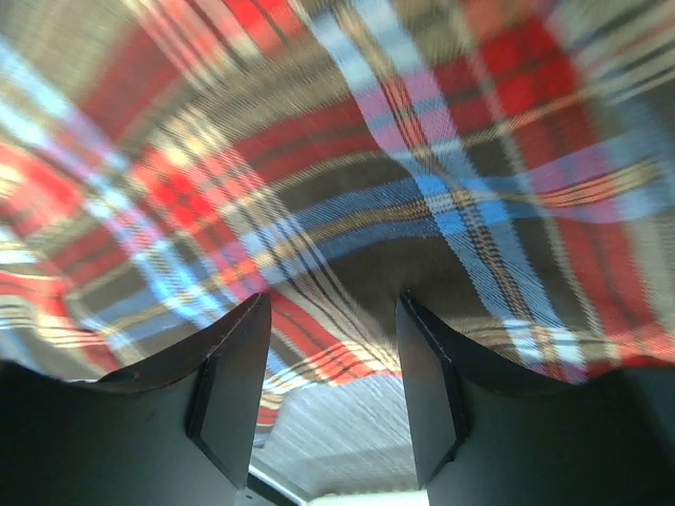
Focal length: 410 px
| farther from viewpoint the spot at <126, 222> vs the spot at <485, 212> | spot at <126, 222> |
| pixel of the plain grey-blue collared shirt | Not in frame |
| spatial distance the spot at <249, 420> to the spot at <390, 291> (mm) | 66 |
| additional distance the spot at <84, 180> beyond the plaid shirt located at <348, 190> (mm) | 22 |
